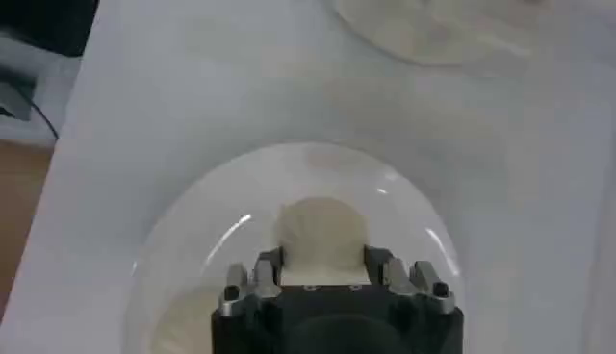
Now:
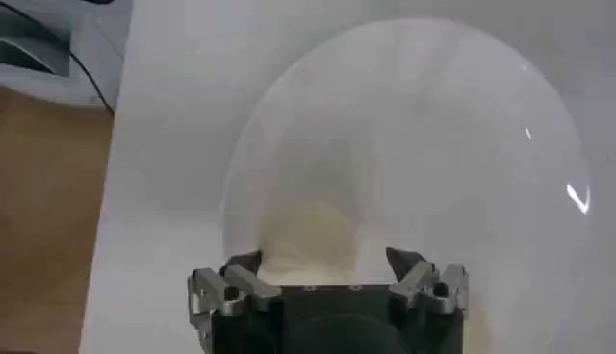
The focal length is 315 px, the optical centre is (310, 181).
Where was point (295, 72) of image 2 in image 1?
[201, 184]
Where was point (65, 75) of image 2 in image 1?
[25, 119]
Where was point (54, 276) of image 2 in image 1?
out of view
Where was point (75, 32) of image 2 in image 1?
[41, 81]
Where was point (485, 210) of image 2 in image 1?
hidden
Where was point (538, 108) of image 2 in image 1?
[418, 218]
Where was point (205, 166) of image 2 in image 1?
[117, 259]
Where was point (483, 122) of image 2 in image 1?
[373, 227]
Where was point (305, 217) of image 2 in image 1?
[206, 308]
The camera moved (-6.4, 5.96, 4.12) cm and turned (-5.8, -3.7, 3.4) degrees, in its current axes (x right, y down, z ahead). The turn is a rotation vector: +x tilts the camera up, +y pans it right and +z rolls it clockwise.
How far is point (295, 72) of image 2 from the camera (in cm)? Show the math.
In image 1: (201, 184)
Lens distortion: small
With the camera's turn undone = (201, 184) rotated by (5.8, 3.7, -3.4) degrees = (222, 158)
Parallax in y = 158 - 72 = 86 px
Pixels from centre = 158 - 181 = -23 px
Depth = (focal length * move down - pixels from centre * move ahead) / parallax = (315 * 5.96 - (-23) * 4.12) / 86 = (1877.4 - (-94.76)) / 86 = 1972.16 / 86 = 22.9 cm
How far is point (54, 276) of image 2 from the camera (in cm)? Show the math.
In image 1: out of view, so can't triangulate
Depth by eye ≈ 96.0 cm
